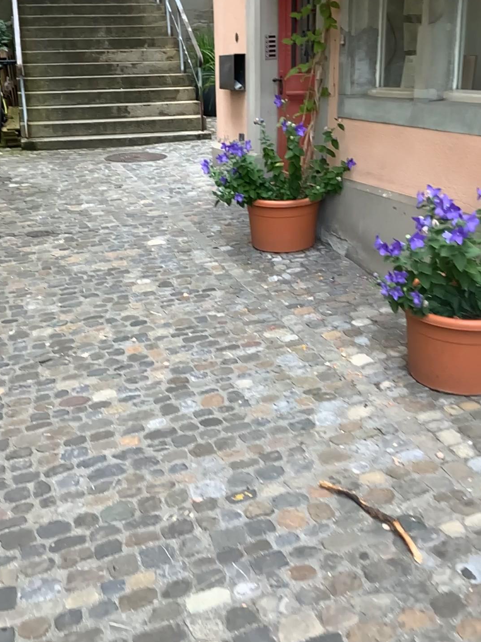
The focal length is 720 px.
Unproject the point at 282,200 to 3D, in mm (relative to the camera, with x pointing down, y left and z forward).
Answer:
(-750, -261, 4487)

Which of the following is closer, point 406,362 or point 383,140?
point 406,362

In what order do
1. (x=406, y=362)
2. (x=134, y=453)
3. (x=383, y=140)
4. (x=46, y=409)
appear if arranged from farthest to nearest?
(x=383, y=140) → (x=406, y=362) → (x=46, y=409) → (x=134, y=453)

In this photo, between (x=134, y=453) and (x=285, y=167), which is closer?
(x=134, y=453)

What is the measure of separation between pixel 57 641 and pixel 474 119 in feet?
9.29

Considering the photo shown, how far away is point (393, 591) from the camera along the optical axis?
2041mm

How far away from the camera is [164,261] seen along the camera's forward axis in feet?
15.0

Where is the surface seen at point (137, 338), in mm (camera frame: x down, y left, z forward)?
(89, 512, 3556)

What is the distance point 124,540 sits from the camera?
7.33 ft

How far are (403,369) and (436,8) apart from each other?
6.15 feet

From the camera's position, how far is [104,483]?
2500mm

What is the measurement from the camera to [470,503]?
2390mm

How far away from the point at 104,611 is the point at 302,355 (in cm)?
168

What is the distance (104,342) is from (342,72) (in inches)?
98.0

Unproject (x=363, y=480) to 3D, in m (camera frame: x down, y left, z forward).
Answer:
(0.55, -0.42, 2.51)

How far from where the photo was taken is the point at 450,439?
2.73 m

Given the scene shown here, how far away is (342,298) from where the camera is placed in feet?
13.1

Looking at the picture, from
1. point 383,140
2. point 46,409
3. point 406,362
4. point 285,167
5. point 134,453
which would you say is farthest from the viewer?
point 285,167

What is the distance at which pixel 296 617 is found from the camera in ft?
6.41

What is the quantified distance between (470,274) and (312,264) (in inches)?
71.0

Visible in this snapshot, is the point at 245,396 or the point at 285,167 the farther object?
the point at 285,167

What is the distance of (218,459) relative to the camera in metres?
2.62

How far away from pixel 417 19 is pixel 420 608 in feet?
11.2
